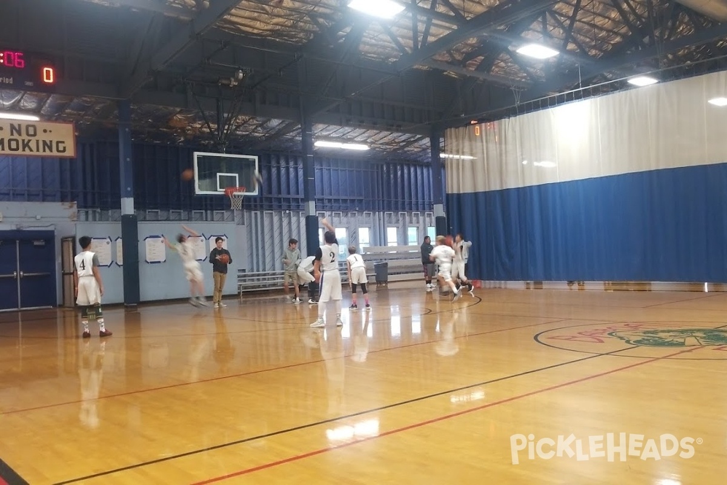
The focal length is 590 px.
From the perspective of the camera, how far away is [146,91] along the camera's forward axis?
18.7 meters

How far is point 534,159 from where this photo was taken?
799 inches

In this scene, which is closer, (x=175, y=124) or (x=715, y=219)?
(x=715, y=219)

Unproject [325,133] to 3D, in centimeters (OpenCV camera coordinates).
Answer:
(-179, -515, 2792)

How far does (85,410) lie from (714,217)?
53.9 ft

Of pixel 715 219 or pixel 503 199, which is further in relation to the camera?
pixel 503 199

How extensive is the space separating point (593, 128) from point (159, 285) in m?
15.3

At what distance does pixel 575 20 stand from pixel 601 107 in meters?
2.99

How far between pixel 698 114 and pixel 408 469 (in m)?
16.3

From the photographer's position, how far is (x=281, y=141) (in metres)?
28.4

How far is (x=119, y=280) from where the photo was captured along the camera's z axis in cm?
1989

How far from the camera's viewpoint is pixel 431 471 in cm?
367

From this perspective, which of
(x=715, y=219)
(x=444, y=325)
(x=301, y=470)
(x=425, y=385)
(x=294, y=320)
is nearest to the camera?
(x=301, y=470)

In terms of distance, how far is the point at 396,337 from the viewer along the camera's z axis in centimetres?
957

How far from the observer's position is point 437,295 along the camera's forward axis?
1798 centimetres

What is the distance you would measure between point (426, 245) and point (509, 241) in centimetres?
299

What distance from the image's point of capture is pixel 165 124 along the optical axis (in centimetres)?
2423

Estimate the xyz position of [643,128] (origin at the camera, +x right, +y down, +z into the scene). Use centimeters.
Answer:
(826, -338, 1744)

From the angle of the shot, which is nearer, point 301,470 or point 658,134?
point 301,470

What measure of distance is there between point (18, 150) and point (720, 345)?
1611 cm

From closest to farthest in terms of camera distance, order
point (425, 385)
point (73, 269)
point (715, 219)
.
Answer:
1. point (425, 385)
2. point (715, 219)
3. point (73, 269)

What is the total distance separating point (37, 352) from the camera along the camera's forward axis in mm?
9719

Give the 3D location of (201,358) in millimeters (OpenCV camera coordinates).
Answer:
(-2316, 1658, 8430)
